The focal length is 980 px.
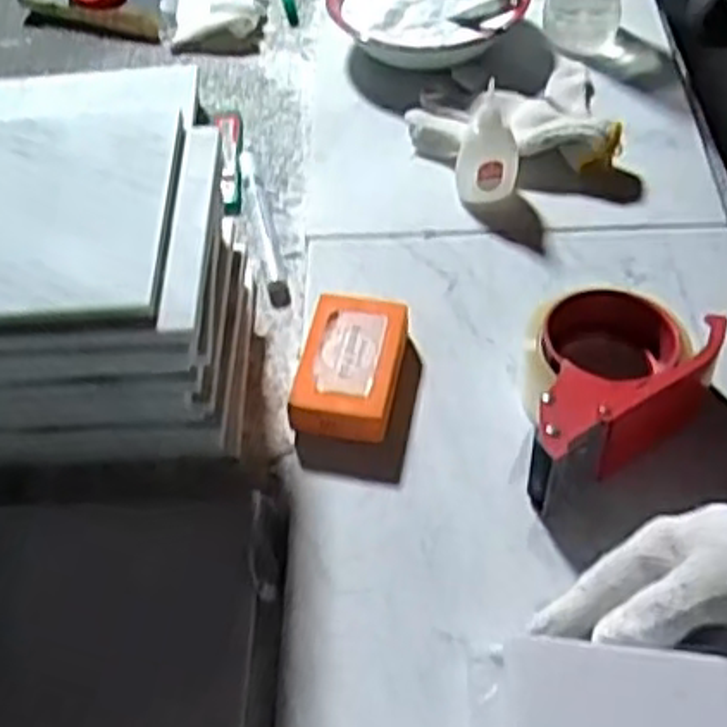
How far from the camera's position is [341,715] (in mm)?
504

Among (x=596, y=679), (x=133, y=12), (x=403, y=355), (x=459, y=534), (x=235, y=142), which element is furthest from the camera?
(x=133, y=12)

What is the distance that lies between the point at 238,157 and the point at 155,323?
0.340 meters

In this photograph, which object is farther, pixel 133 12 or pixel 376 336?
pixel 133 12

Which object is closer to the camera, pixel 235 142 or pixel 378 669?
pixel 378 669

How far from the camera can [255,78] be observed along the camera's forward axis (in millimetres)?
868

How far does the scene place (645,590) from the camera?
1.524 feet

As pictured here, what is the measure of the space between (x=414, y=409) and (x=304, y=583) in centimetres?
13.5

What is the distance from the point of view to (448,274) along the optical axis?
0.690m

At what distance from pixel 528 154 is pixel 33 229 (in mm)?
379

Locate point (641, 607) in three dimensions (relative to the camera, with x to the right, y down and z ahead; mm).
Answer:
(129, 113, 458)

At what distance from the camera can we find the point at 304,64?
2.868 ft

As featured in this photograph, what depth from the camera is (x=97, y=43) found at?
36.26 inches

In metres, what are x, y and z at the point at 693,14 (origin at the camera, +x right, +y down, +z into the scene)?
(0.629, -0.665, 1.853)

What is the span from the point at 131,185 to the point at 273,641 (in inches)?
10.15

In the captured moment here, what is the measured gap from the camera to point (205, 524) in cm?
57.5

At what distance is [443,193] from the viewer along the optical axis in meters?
0.738

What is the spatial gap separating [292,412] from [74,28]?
54.7cm

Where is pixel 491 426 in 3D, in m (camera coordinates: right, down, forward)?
(0.079, 0.039, 0.608)

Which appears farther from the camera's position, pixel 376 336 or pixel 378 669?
pixel 376 336

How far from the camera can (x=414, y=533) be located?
56.5 centimetres

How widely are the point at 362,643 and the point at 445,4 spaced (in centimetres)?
55.3

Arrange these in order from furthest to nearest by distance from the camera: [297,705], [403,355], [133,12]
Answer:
[133,12], [403,355], [297,705]
